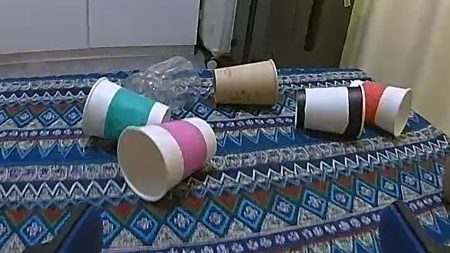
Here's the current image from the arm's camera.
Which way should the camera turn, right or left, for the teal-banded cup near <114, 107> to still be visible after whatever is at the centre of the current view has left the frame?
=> Left
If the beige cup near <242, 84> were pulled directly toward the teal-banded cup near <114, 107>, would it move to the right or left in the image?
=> Left
